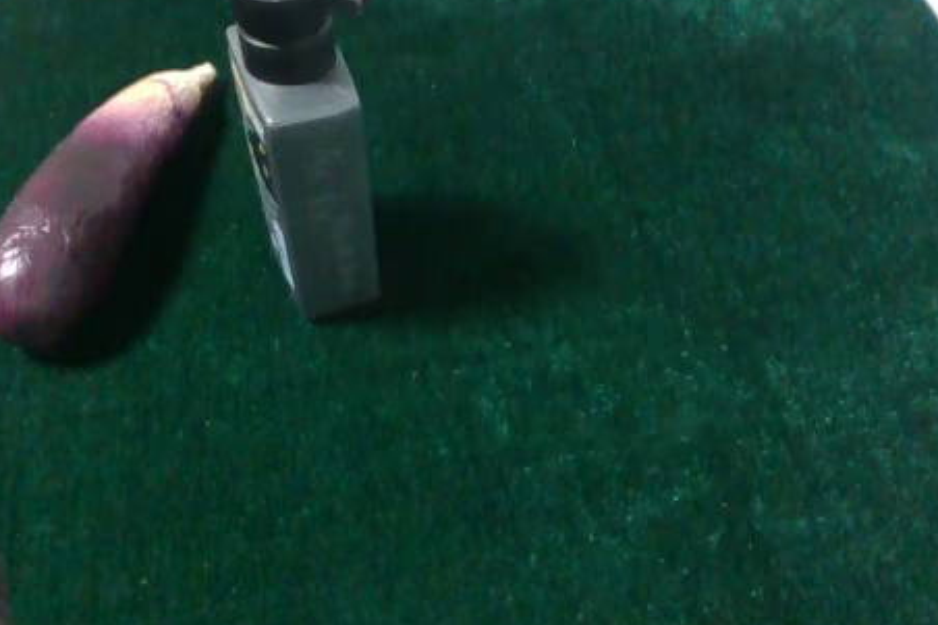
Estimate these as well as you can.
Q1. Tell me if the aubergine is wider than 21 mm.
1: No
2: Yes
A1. 2

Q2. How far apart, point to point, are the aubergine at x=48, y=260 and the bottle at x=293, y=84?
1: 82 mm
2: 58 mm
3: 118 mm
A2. 3

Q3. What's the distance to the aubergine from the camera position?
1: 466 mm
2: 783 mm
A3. 1

